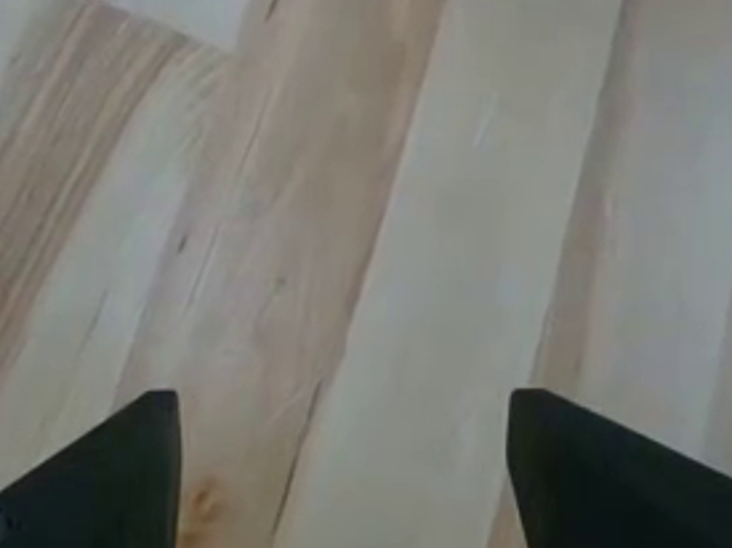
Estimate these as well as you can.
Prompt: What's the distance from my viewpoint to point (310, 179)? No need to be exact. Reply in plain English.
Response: Judging by eye, point (310, 179) is 19 cm from the camera.

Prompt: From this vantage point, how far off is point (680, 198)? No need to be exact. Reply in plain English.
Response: Looking through the camera, point (680, 198) is about 22 cm away.

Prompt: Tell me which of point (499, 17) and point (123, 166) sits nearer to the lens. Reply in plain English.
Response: Comparing point (499, 17) and point (123, 166), the smaller distance from the camera belongs to point (123, 166).

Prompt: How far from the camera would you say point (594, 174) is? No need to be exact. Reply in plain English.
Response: In this image, the depth of point (594, 174) is roughly 21 cm.

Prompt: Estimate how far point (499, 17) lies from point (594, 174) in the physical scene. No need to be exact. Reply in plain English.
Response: The distance of point (594, 174) from point (499, 17) is about 4 cm.

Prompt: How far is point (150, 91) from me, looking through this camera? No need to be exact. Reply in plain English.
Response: The camera is separated from point (150, 91) by 18 cm.

